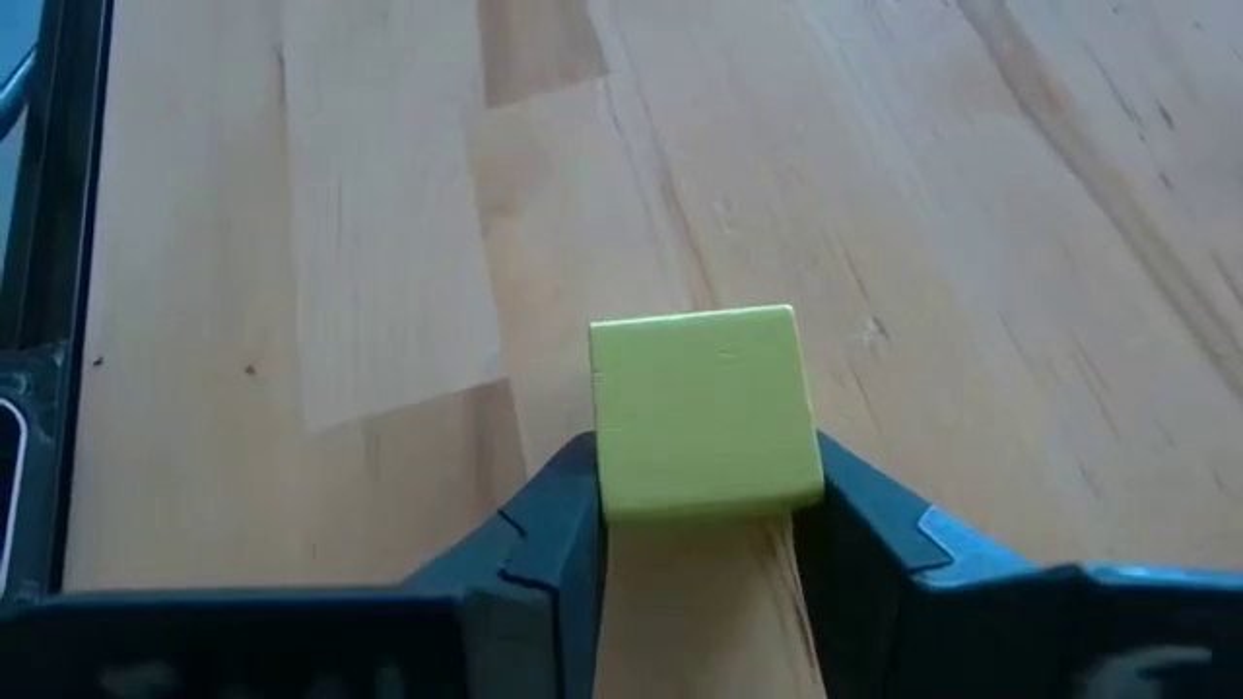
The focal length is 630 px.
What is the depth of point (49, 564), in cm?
11.9
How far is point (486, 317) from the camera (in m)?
0.133
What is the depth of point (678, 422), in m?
0.086
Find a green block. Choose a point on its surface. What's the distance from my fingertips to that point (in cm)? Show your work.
Where the fingertips would meet: pixel (694, 458), depth ~ 10.9 cm
Green block: pixel (705, 428), depth ~ 8.5 cm
Ahead = object depth - fingertip depth = 8.5 - 10.9 = -2.4 cm
Right of the fingertips ~ -0.1 cm
Down from the fingertips ~ -0.8 cm
Total distance = sqrt(ahead**2 + right**2 + down**2) = sqrt((-2.4)**2 + (-0.1)**2 + (-0.8)**2) = 2.5 cm
